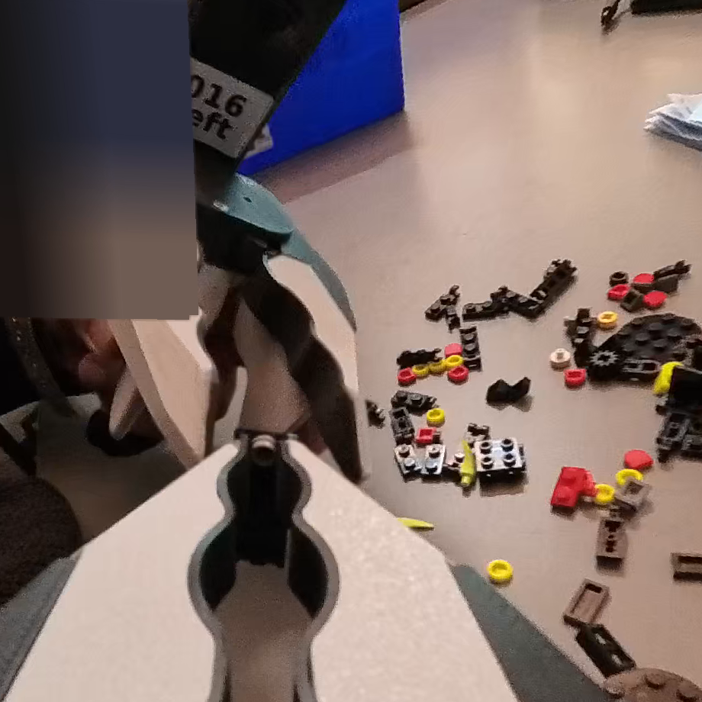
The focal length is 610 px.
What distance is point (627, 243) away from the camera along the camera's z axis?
1.156 feet

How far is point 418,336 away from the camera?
0.34m

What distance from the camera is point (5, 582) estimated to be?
0.710 feet

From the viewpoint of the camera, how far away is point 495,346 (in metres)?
0.31

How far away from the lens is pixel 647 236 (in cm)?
35.1

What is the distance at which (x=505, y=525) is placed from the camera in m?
0.23

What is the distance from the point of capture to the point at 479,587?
8.8 cm

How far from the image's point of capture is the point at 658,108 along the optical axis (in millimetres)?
432

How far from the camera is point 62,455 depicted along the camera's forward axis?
33.7cm
